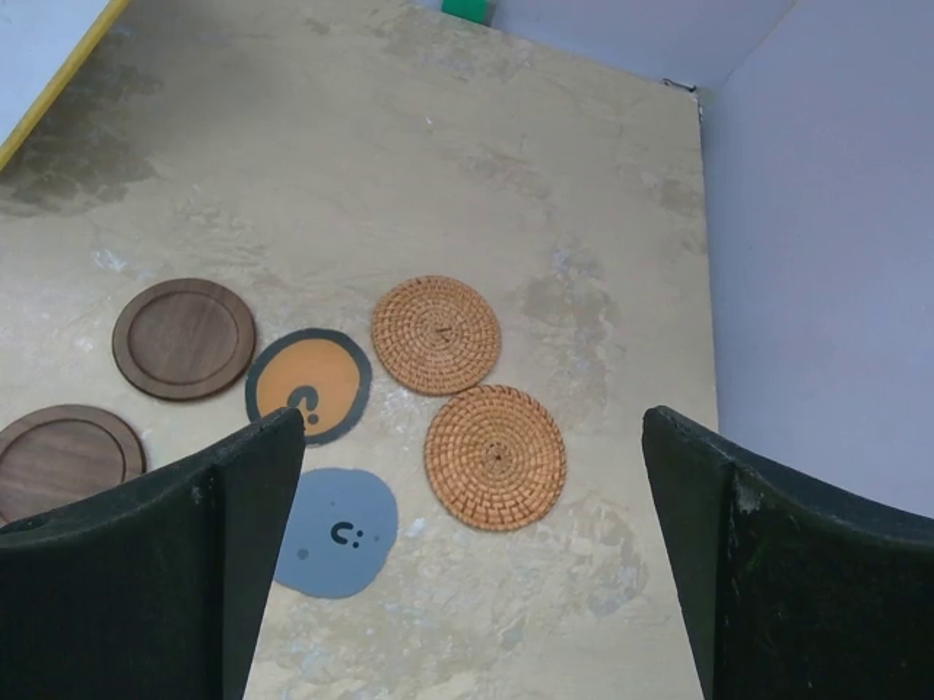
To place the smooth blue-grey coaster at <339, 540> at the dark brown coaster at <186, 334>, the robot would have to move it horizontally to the left in the image.
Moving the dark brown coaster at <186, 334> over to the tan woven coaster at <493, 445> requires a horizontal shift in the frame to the right.
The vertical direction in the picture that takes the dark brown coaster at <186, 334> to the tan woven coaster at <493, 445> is down.
